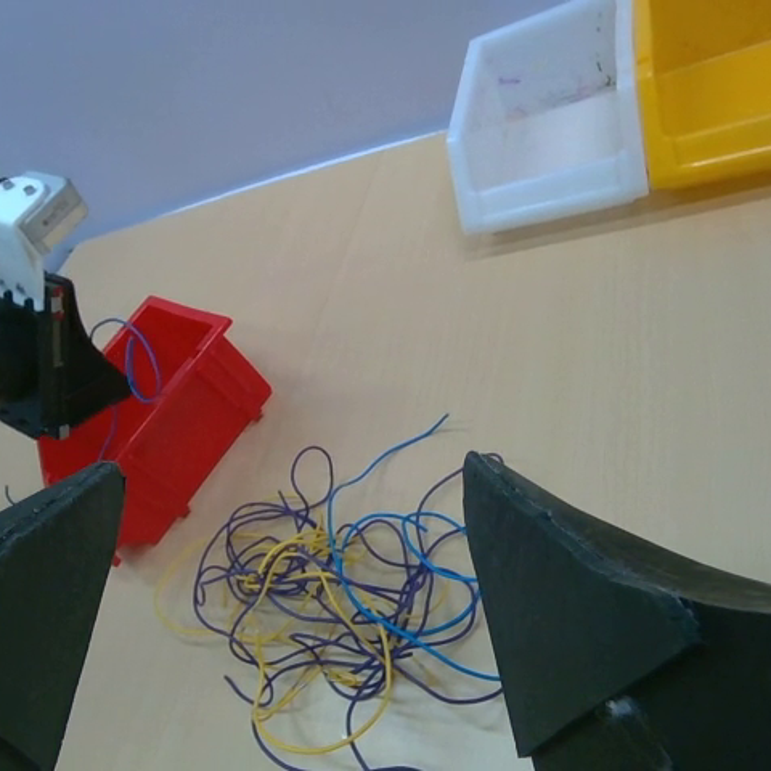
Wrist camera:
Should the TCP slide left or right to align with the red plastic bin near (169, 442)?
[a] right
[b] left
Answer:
[b]
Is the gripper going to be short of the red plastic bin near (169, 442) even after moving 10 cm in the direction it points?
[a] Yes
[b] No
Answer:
[a]
